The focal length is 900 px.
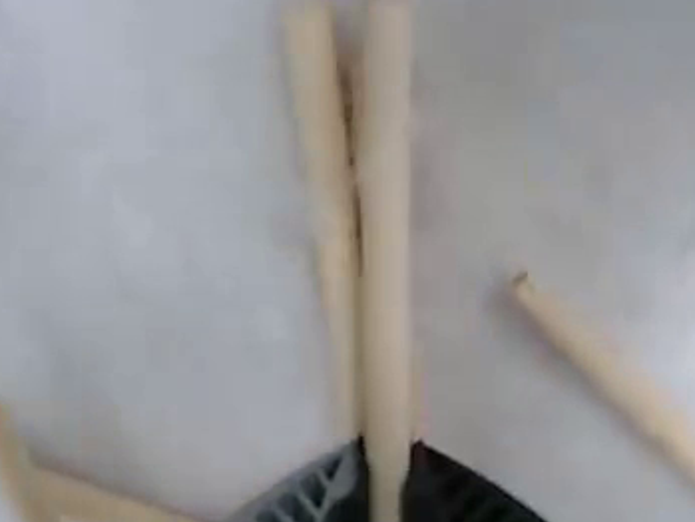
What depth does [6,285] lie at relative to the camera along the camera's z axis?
4.95 inches

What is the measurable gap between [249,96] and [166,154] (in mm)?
13

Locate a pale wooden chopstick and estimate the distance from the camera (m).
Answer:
[383,230], 0.118 m

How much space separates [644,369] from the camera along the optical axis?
0.123 metres

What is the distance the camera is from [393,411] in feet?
0.421

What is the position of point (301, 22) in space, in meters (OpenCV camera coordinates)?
(-0.005, -0.028, 0.108)

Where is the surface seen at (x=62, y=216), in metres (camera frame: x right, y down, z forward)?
(-0.037, -0.006, 0.121)

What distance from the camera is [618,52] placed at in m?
0.106

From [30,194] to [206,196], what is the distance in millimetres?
22

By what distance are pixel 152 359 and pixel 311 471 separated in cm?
2.7

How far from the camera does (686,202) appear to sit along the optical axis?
0.113 metres

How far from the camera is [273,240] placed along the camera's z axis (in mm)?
120

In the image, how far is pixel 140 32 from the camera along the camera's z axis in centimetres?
11.0

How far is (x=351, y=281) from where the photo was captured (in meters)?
0.122

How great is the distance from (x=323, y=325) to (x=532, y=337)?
2.9 cm
